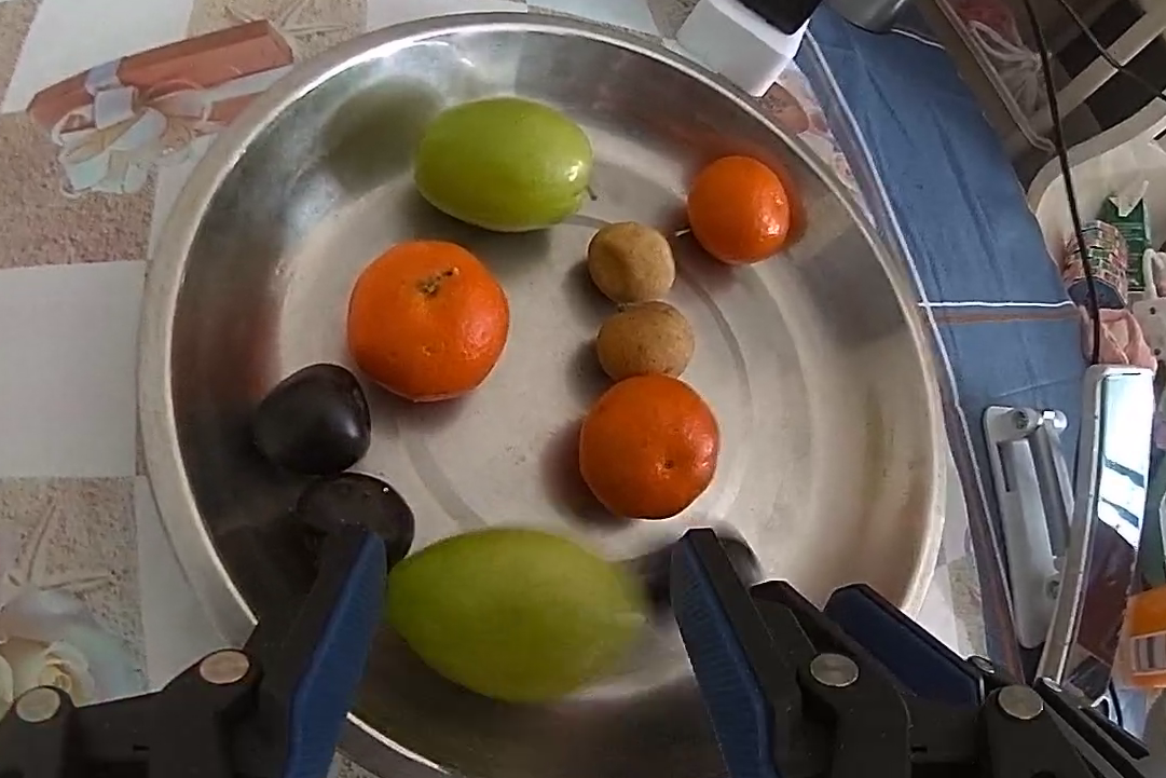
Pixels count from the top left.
**Question:** Real size question: the green pear-shaped fruit at [519, 615] or the small dark plum-like fruit at [315, 421], which is bigger? Answer in JSON.
**Answer:** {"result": "green pear-shaped fruit"}

**Question:** Quick one: the orange at [429, 318] wider than 1in? Answer in JSON.
**Answer:** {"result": true}

**Question:** Would a person carrying the steel bowl at [812, 362] over to the small dark plum-like fruit at [315, 421] have to move it toward the right or the left side of the photo? Answer in JSON.
**Answer:** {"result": "left"}

**Question:** Can you tell me if the small dark plum-like fruit at [315, 421] is right or left of the green pear-shaped fruit at [519, 615] in this shot? Answer in JSON.
**Answer:** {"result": "left"}

**Question:** Thinking about the orange at [429, 318], would the steel bowl at [812, 362] need to go farther away from the camera or closer to the camera to end up in the same spot? Answer in JSON.
**Answer:** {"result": "closer"}

**Question:** Which direction, right or left, gets the steel bowl at [812, 362] over to the orange at [429, 318]? Answer in JSON.
**Answer:** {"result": "left"}

**Question:** The steel bowl at [812, 362] is staying where it is; to get the small dark plum-like fruit at [315, 421] there, must it go farther from the camera or closer to it? Answer in JSON.
**Answer:** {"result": "farther"}

